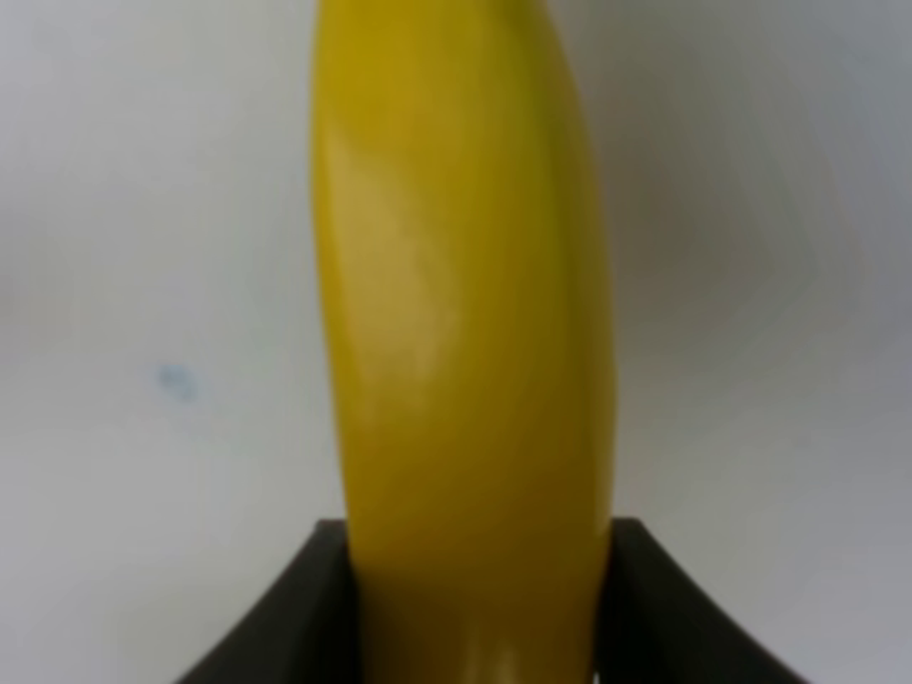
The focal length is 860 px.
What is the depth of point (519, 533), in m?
0.09
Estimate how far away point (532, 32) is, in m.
0.09
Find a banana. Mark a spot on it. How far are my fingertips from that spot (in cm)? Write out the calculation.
Where the fingertips would meet: pixel (488, 567), depth ≈ 12.0 cm
Banana: pixel (463, 250), depth ≈ 8.5 cm
Ahead = object depth - fingertip depth = 8.5 - 12.0 = -3.5 cm
Right of the fingertips ≈ -0.4 cm
Down from the fingertips ≈ -4.0 cm
Straight-line distance = √(ahead² + right² + down²) = √((-3.5)² + (-0.4)² + (-4.0)²) = 5.3 cm
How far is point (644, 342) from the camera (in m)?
0.15
